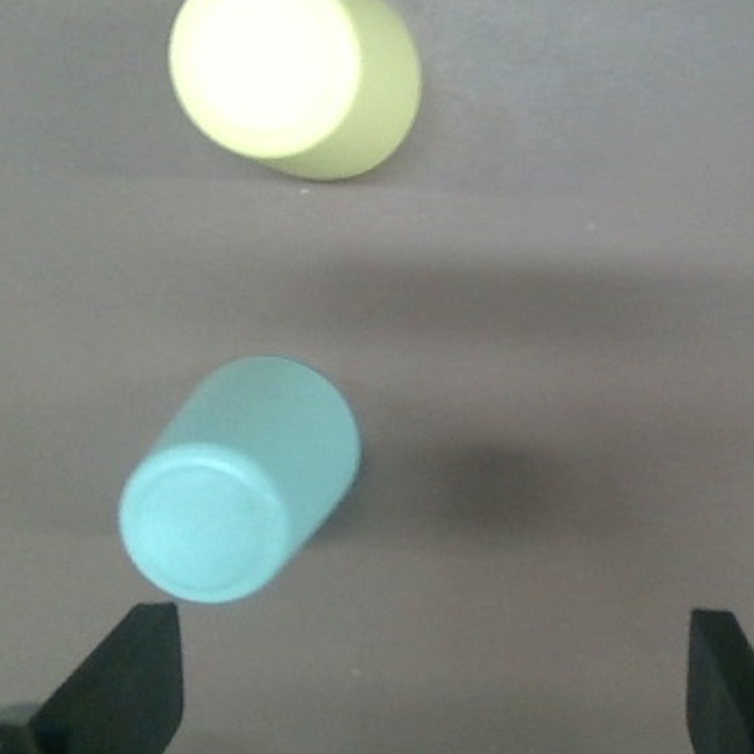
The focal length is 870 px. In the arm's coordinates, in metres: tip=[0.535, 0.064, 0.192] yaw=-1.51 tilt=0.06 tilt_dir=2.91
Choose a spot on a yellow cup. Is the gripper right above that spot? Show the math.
Yellow cup: pixel (295, 65)
Where the gripper would land: (477, 381)
Gap right in the image ≈ -0.048 m
Gap up in the image ≈ 0.116 m
Image right, in the arm's axes = (cos(yaw), sin(yaw)) = (cos(-1.51), sin(-1.51)) = (0.061, -0.998)
Image up, in the arm's axes = (-sin(yaw), cos(yaw)) = (0.998, 0.061)
Move = gap right * image right + gap up * image up = -0.048 * (0.061, -0.998) + 0.116 * (0.998, 0.061) = (0.113, 0.055) m
New position = tip + move = (0.535, 0.064) + (0.113, 0.055) = (0.648, 0.119) m
Length of the move = sqrt(0.113^2 + 0.055^2) = 0.126 m
Lined up (within 0.02 m)? 0.126 >= 0.02, so no
